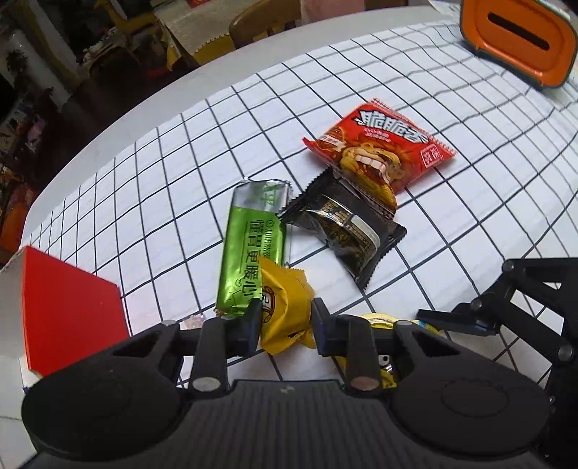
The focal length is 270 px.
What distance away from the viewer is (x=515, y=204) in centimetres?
17.7

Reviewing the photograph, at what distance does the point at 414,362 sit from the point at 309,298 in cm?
8.5

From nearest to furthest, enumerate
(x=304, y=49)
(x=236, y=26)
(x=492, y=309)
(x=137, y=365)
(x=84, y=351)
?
(x=137, y=365), (x=492, y=309), (x=84, y=351), (x=304, y=49), (x=236, y=26)

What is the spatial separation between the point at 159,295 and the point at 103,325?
0.059 m

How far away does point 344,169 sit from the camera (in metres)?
0.194

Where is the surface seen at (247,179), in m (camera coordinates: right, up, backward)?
(-0.035, 0.055, -0.241)

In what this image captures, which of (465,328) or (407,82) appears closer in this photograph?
(465,328)

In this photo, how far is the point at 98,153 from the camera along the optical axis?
0.340 metres

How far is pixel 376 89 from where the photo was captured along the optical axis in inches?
10.30

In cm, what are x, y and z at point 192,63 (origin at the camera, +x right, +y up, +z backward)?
(-63.5, 120.4, -147.2)

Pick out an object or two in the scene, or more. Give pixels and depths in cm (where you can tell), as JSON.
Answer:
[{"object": "red box", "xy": [69, 310], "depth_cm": 14.7}, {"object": "green bar", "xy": [253, 249]}, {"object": "yellow packet", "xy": [285, 307], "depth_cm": 13.5}]

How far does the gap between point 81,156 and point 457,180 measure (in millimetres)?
541

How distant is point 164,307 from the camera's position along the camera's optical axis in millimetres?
209

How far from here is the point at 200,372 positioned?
0.066 m

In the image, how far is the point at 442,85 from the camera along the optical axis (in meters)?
0.248

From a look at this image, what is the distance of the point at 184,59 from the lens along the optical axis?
145.3 centimetres

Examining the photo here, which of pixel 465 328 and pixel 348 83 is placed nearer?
pixel 465 328

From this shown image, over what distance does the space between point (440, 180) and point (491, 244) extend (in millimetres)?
70
